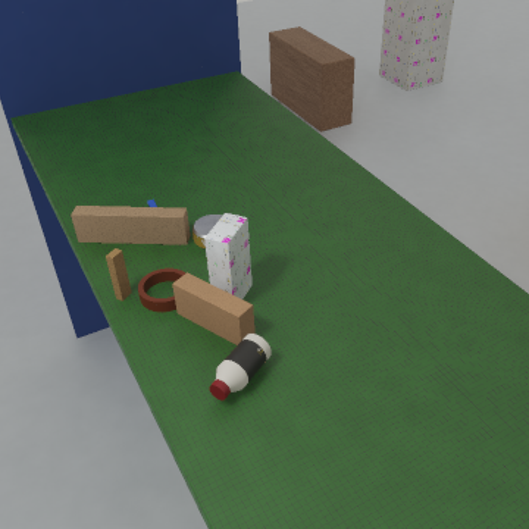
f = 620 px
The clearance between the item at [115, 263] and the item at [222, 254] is 6 inches.
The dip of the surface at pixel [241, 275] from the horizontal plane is 90°.
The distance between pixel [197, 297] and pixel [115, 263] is 7 inches.
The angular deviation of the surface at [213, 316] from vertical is 0°.
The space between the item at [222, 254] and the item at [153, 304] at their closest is 2 inches.
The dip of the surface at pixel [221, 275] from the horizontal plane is 90°.
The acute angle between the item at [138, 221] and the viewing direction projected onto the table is 83°.
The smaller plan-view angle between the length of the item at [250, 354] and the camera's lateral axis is 57°.
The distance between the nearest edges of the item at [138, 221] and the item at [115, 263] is 6 inches.
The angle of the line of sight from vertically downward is 52°.
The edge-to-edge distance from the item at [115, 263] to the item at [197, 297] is 4 inches.
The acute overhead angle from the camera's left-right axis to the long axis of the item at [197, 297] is 38°.
